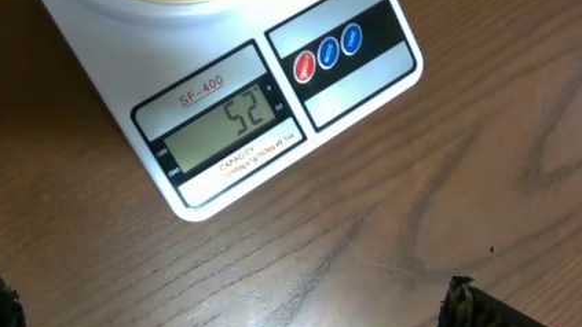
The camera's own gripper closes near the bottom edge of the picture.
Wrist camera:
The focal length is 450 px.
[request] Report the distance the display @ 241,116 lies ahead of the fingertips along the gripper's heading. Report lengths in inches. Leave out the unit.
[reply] 5.0
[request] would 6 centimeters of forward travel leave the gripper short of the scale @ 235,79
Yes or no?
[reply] yes
